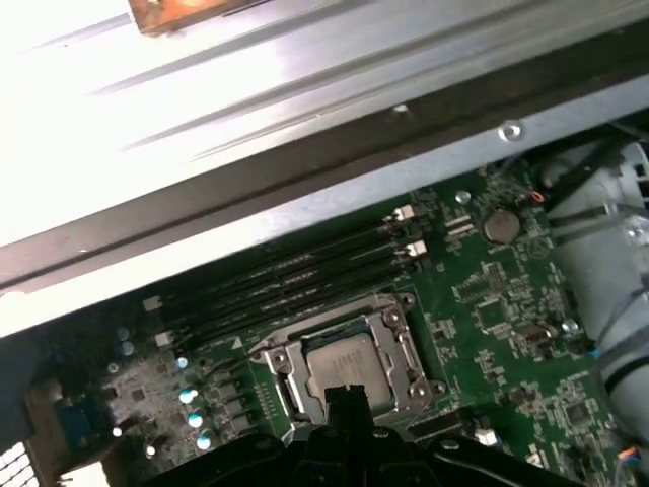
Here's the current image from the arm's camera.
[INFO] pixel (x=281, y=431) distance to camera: 23.7 cm.
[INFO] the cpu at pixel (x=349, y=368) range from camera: 23.0 cm.
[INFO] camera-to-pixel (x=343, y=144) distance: 8.5 cm.
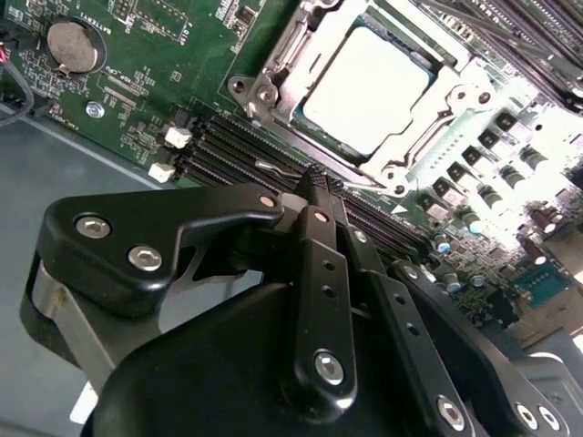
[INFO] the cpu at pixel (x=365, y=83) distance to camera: 15.0 cm.
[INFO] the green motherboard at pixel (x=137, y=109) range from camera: 16.8 cm.
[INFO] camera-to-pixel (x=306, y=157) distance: 17.7 cm.
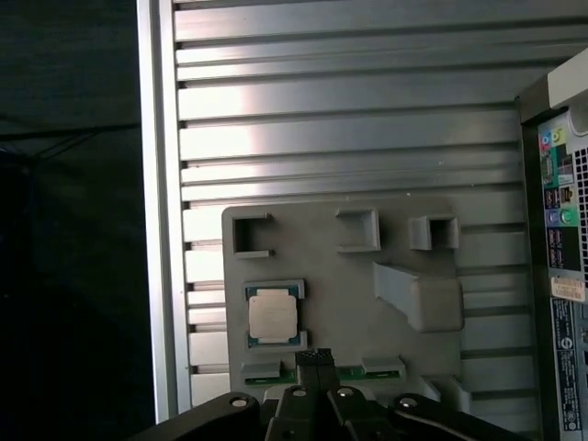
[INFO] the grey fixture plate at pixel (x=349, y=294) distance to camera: 34.3 cm.
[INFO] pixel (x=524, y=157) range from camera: 33.4 cm.
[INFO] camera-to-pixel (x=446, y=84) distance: 35.4 cm.
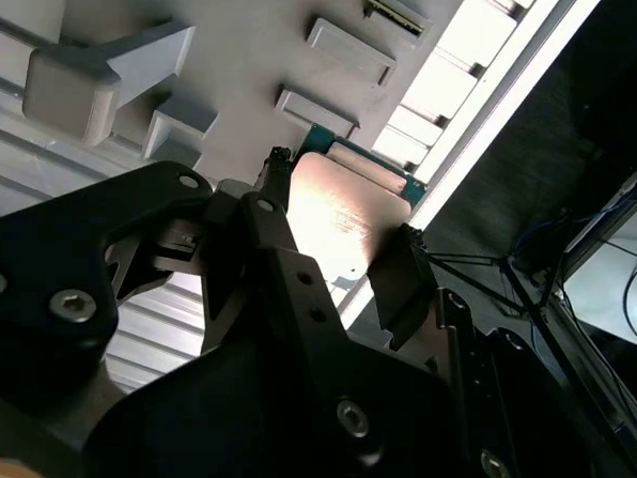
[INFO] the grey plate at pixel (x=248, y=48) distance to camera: 27.1 cm.
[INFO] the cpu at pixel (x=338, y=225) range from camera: 14.7 cm.
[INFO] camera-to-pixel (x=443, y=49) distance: 27.8 cm.
